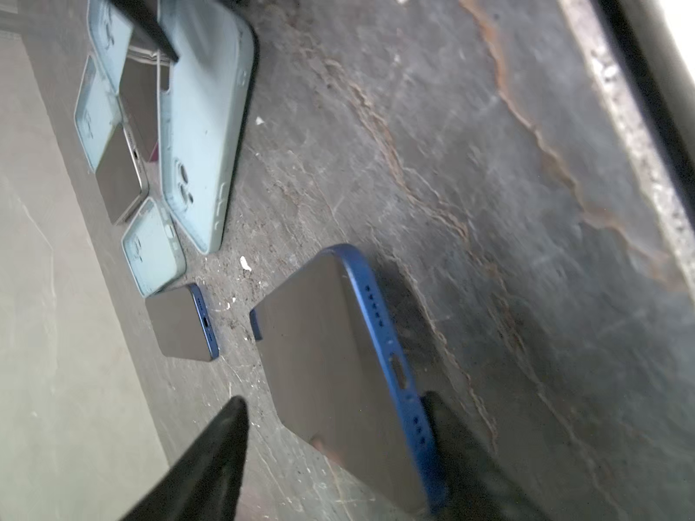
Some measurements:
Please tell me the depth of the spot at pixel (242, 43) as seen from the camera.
Approx. 139 millimetres
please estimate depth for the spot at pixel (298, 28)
Approx. 124 millimetres
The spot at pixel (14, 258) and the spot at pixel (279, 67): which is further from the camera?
The spot at pixel (14, 258)
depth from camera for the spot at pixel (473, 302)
Approx. 108 millimetres
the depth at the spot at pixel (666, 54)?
Approx. 66 millimetres
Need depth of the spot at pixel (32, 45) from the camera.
Approx. 492 millimetres
